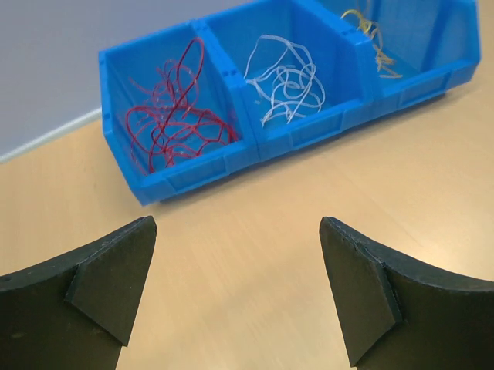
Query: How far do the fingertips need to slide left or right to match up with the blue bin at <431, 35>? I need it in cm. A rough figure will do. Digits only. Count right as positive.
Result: +26
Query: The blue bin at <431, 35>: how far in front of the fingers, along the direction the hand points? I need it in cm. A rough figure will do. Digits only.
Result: 35
